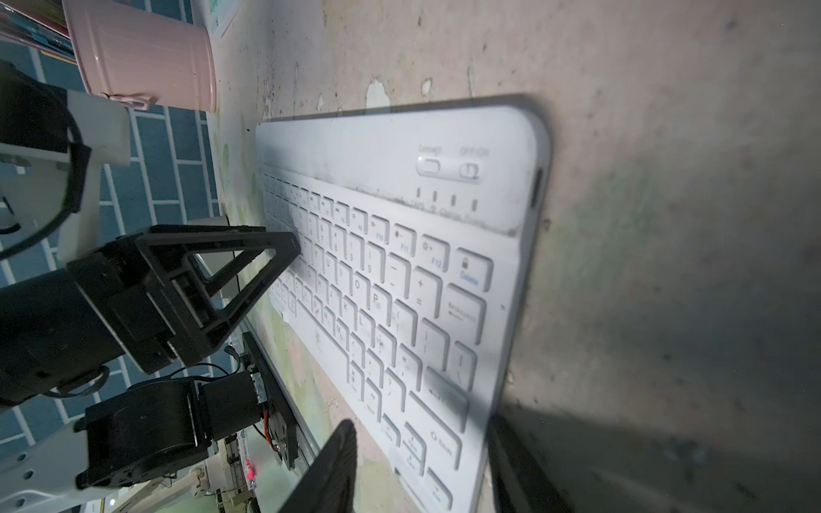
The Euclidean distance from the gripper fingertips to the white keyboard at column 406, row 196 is 7.4 centimeters.
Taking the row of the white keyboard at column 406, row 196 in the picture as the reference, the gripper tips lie below it.
